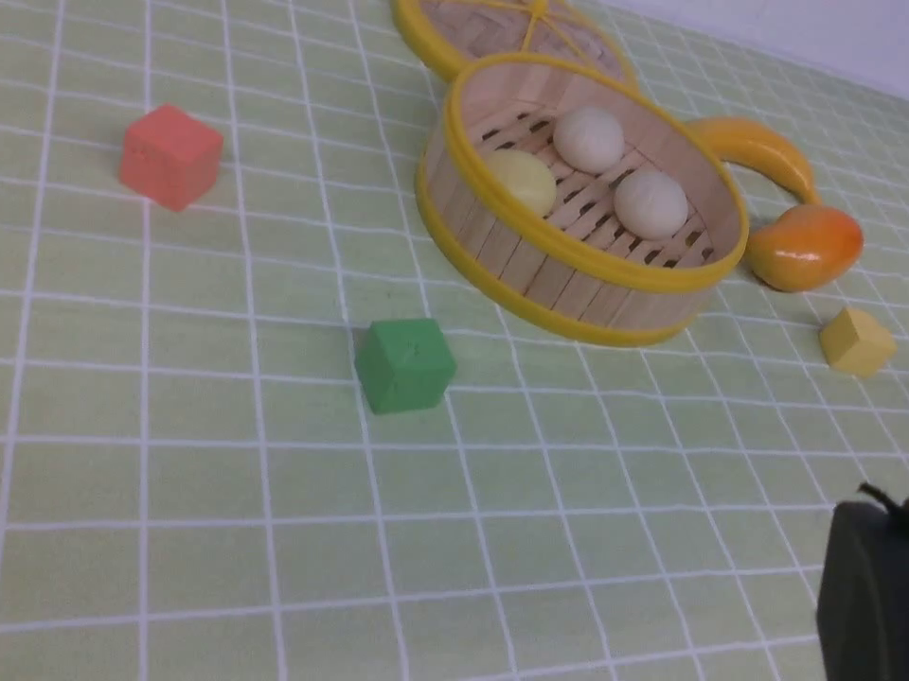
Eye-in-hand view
the basket seen at (x=606, y=287) how wide
Measure in centimetres. Number only. 19.9
Confirm or deny: the green cube seen at (x=403, y=356) is wider than 3 centimetres. Answer yes or no. Yes.
Figure out whether the basket seen at (x=606, y=287) or the banana seen at (x=749, y=145) is nearer the camera. basket
